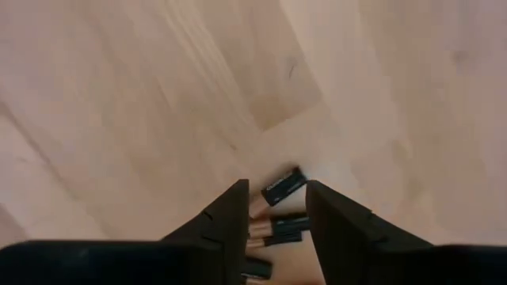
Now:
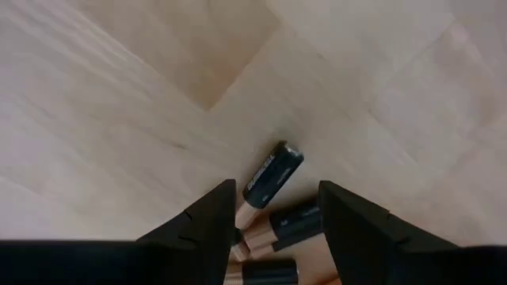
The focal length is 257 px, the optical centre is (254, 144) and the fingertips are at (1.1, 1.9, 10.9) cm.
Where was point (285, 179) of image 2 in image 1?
[294, 190]
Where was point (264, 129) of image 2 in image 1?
[290, 154]
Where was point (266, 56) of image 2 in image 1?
[308, 114]
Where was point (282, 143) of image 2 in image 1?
[298, 167]
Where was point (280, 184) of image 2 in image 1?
[289, 192]
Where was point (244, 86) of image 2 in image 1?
[289, 125]
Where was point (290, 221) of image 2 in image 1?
[284, 222]
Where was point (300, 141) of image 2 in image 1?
[308, 170]
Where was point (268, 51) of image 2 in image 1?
[309, 112]
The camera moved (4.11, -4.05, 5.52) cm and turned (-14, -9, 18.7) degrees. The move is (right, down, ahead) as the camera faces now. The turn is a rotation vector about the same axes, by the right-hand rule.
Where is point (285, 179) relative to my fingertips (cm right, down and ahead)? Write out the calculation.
In image 1: (294, 190)
Lens distortion: small
Corrected for the turn = (294, 190) rotated by (14, 9, -18.7) degrees = (339, 106)
Shift in y = 106 - 179 = -73 px
Pixels from centre = 106 - 144 = -38 px
Depth = (focal length * move down - pixels from centre * move ahead) / shift = (257 * (-4.05) - (-38) * 5.52) / (-73) = (-1040.85 - (-209.76)) / (-73) = -831.09 / (-73) = 11.4 cm
Right of the camera = (x - centre x) * depth / focal length = (285 - 254) * 11.4 / 257 = 1.4 cm
Down from the camera = (y - centre y) * depth / focal length = (179 - 144) * 11.4 / 257 = 1.6 cm
Offset = (right, down, depth) - fingertips = (1.4, 1.6, 11.4) - (1.1, 1.9, 10.9) = (0.3, -0.3, 0.5) cm
Between the fingers? maybe
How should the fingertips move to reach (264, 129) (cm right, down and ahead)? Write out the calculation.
In image 1: (290, 154)
Lens distortion: small
Corrected for the turn = (290, 154) rotated by (14, 9, -18.7) degrees = (324, 71)
Shift in x = 324 - 264 = 60 px
Pixels from centre = 324 - 254 = 70 px
Depth = (focal length * move right - pixels from centre * move ahead) / shift = (257 * 4.11 - 70 * 5.52) / 60 = (1056.27 - 386.4) / 60 = 669.87 / 60 = 11.2 cm
Right of the camera = (x - centre x) * depth / focal length = (264 - 254) * 11.2 / 257 = 0.4 cm
Down from the camera = (y - centre y) * depth / focal length = (129 - 144) * 11.2 / 257 = -0.7 cm
Offset = (right, down, depth) - fingertips = (0.4, -0.7, 11.2) - (1.1, 1.9, 10.9) = (-0.7, -2.6, 0.3) cm
Between the fingers? no
